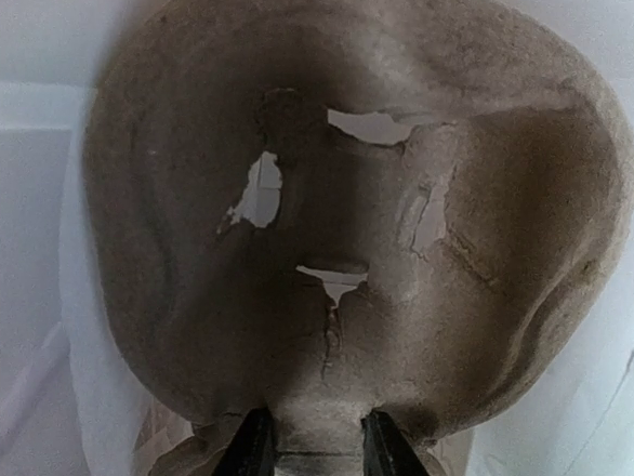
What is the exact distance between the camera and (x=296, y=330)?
3.71 inches

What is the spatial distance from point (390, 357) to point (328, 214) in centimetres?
4.1

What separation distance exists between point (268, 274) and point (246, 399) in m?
0.034

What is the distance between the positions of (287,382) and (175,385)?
0.028 metres

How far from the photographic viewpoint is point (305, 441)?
0.285 feet

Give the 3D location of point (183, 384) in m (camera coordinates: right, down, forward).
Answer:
(-0.033, 0.037, 0.083)

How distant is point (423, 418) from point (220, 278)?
6.4cm

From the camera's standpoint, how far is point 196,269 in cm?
8.3

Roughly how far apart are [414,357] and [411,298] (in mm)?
17

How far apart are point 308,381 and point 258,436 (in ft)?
0.062

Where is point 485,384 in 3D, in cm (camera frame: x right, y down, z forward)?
(4.5, 3.9, 8.6)

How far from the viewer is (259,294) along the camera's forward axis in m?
0.097

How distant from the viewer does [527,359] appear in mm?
82

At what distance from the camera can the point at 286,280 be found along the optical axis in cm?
10.0

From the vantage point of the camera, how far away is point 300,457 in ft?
0.289

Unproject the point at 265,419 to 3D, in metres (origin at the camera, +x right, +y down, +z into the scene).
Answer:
(-0.013, 0.046, 0.086)

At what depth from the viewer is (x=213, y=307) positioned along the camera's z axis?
89 millimetres

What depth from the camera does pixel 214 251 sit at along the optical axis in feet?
0.281
